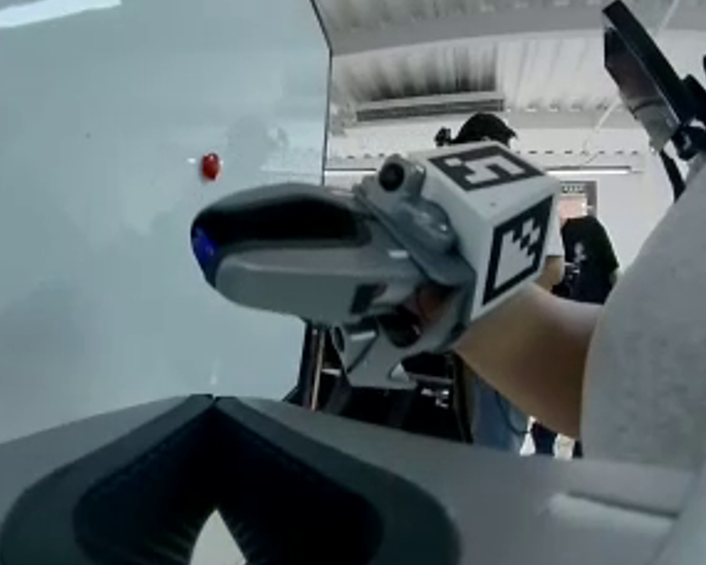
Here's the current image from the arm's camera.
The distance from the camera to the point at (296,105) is 68 cm.
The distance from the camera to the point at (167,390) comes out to 36 cm.
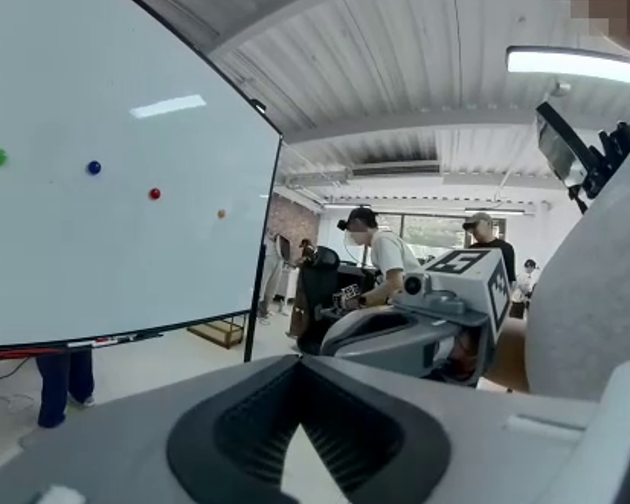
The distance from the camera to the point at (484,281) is 16 cm.
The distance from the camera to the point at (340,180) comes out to 484 cm.
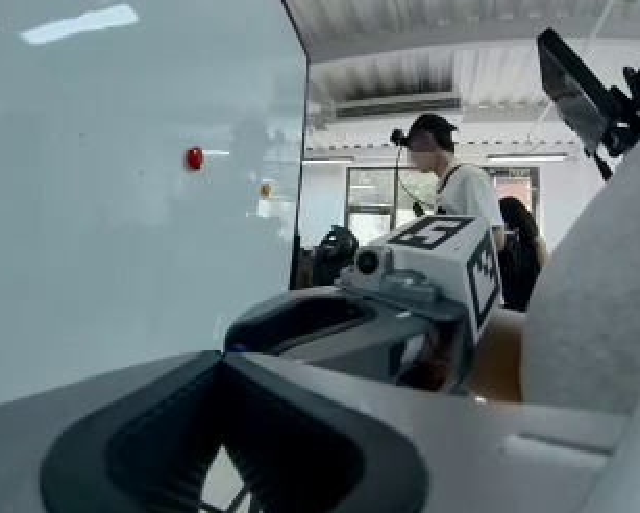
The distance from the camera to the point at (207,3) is 34 cm.
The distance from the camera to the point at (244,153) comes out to 54 cm.
